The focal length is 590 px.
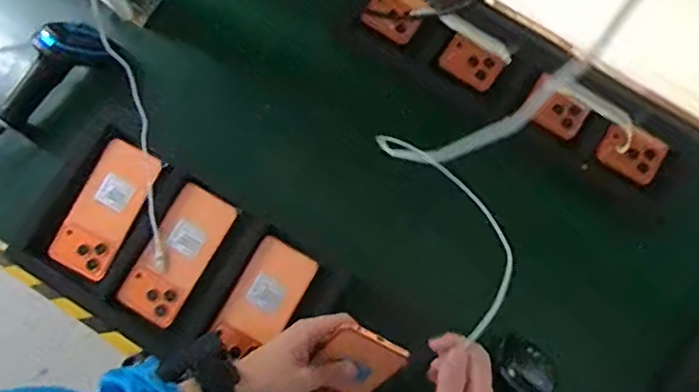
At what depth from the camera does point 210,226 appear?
71.7 centimetres

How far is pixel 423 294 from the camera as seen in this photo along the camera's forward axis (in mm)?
691

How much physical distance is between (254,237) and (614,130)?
467 millimetres

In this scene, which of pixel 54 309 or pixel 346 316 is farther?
pixel 54 309

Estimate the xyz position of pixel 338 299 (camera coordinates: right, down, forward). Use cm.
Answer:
(-1.2, 12.1, 68.9)

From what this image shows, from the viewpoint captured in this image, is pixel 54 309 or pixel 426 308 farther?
pixel 54 309

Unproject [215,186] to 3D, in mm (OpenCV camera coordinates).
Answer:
(-163, -12, 721)

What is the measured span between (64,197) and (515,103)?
580 millimetres

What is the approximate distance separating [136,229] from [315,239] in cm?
21.8

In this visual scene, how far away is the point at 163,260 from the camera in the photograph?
0.71 meters

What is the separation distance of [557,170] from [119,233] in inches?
21.85

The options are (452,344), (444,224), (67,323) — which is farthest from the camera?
(67,323)

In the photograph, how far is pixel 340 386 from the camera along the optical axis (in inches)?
23.92

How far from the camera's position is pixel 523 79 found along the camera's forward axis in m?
0.76

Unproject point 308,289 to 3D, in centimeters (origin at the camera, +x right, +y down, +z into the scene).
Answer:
(-4.8, 11.1, 69.8)

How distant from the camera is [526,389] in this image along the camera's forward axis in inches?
25.79

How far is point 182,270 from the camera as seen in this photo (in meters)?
0.71

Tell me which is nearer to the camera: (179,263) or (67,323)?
(179,263)

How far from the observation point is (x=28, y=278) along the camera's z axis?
152.0 cm

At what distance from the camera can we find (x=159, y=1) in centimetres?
83.6

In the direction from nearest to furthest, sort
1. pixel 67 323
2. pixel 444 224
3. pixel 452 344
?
pixel 452 344 < pixel 444 224 < pixel 67 323

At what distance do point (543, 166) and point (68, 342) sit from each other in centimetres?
127.7

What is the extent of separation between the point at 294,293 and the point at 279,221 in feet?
0.29
